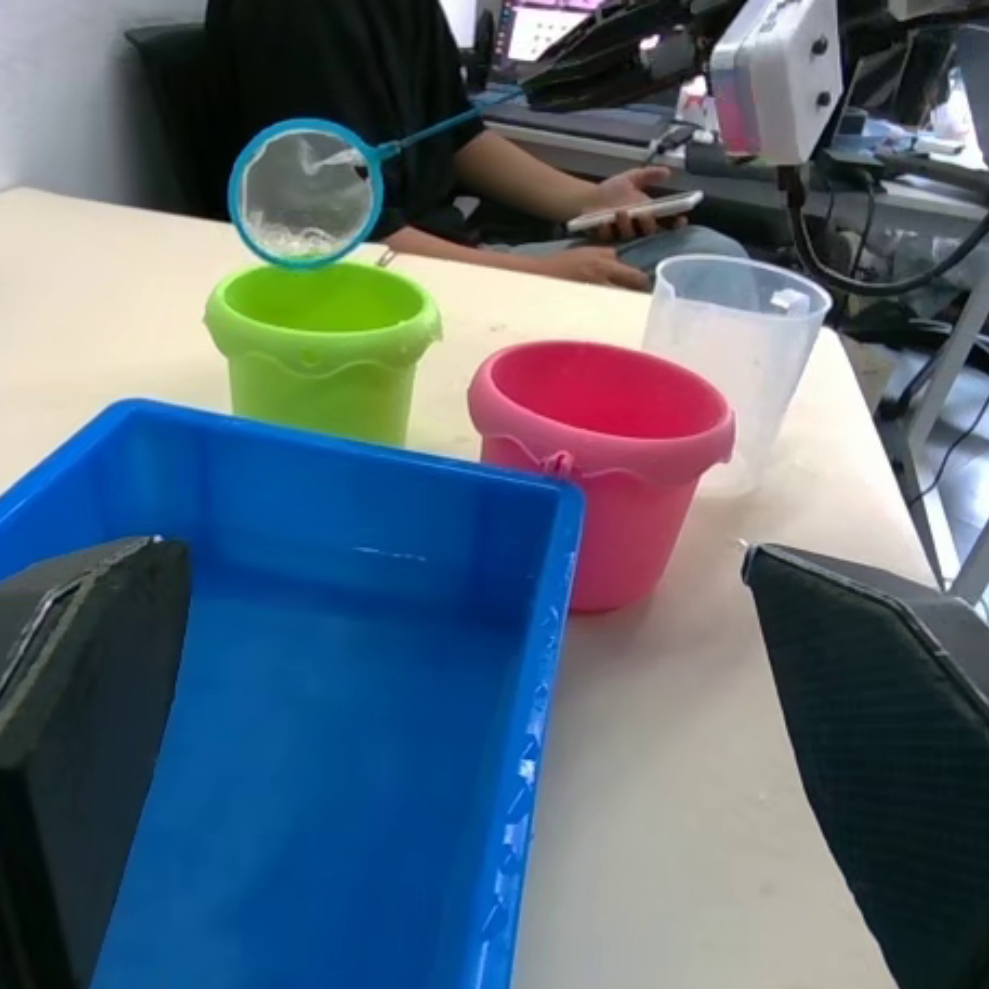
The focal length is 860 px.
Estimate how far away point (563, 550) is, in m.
0.272
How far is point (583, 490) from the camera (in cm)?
31.2
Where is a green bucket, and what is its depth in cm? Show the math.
Location: (325, 345)
Opposite edges: (206, 320), (414, 363)
Apparent size = √((414 − 206)² + (363 − 320)²) = 212 px
True size ≈ 9.5 cm
Distance = focal length × true size ÷ apparent size = 860 × 9.5 ÷ 212 = 38.5 cm
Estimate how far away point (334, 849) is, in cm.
25.0
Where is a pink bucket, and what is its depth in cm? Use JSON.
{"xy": [585, 394], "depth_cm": 41.3}
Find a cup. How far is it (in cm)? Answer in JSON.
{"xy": [739, 323], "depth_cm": 39.5}
